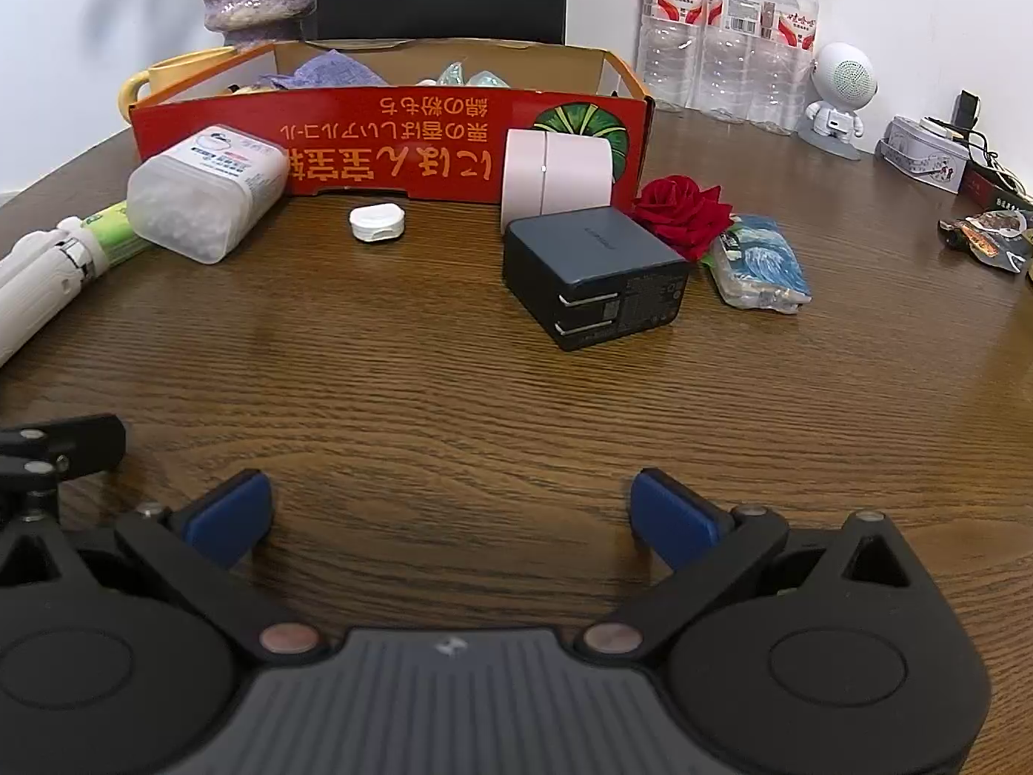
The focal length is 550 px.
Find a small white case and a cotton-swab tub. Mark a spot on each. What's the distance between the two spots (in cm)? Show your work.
Small white case: pixel (378, 221), depth: about 26.5 cm
Cotton-swab tub: pixel (202, 198), depth: about 24.2 cm
Difference across the image: about 8.6 cm
Depth difference = 26.5 - 24.2 = 2.3 cm
Total distance = sqrt(difference across the image^2 + depth difference^2) = sqrt(8.6^2 + 2.3^2) = 8.9 cm
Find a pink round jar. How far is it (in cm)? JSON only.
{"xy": [554, 175], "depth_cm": 23.7}
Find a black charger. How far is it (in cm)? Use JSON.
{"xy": [591, 275], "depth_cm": 19.0}
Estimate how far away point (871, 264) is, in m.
0.276
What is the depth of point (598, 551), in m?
0.138
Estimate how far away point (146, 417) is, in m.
0.175
